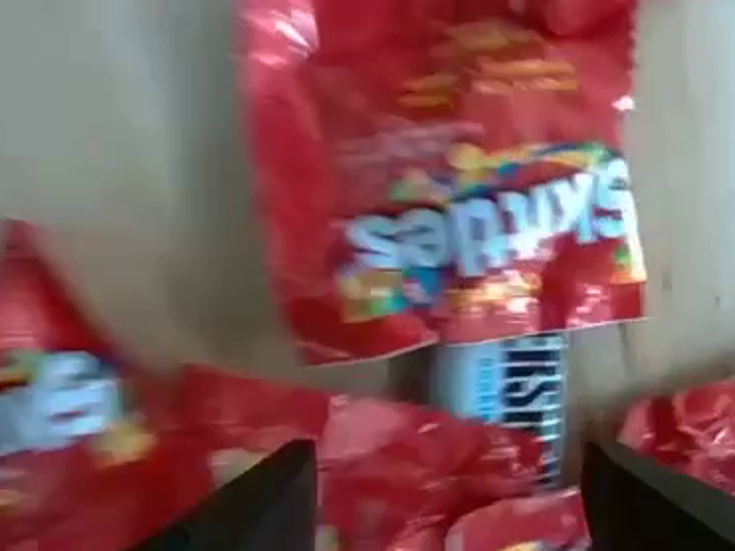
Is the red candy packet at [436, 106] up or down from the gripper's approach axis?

Up

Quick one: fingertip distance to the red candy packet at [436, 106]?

Around 65 millimeters

